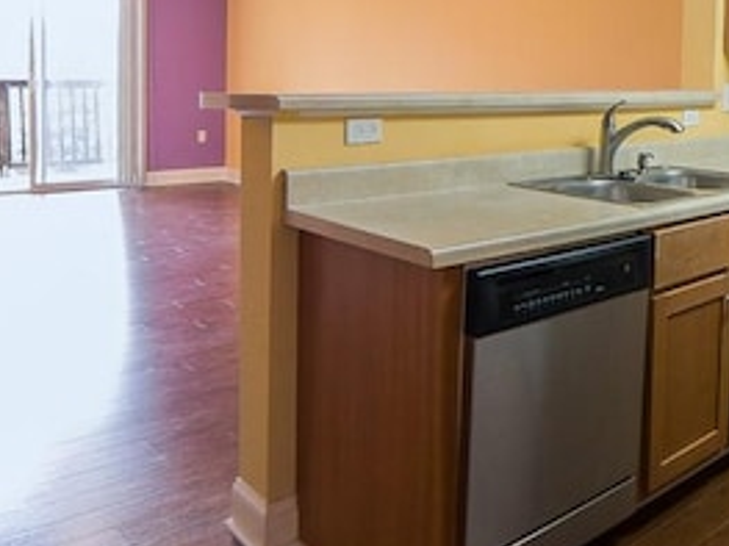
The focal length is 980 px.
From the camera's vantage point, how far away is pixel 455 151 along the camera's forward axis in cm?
274

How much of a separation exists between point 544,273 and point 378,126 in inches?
24.1

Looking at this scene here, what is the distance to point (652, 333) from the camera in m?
2.51

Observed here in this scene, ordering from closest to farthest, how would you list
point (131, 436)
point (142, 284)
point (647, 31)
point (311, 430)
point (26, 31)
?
point (311, 430) → point (131, 436) → point (142, 284) → point (647, 31) → point (26, 31)

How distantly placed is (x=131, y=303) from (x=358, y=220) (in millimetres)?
2873

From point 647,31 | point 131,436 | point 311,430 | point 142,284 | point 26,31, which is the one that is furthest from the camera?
point 26,31

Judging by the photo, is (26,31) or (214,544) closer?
(214,544)

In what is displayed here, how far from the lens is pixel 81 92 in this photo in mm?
8945

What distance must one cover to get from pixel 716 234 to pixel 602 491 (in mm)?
795

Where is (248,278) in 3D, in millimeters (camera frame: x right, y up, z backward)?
(-291, -14, -2399)

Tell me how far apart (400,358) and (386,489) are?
299mm

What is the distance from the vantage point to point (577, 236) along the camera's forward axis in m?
2.23

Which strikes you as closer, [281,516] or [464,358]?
[464,358]

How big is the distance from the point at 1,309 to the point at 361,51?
4.39 m

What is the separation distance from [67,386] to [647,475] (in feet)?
6.71

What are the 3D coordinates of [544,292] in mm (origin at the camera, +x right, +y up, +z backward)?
(371, -41, -2133)

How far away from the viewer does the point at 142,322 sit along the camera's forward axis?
175 inches

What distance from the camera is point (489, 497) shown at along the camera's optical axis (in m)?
2.10

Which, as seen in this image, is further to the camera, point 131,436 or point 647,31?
point 647,31

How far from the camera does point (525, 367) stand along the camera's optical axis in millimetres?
2111

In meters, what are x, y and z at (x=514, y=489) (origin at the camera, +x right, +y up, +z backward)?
(0.31, -0.46, -2.16)

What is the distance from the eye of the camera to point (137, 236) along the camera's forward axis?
6.61m

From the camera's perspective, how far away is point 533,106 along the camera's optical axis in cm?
295
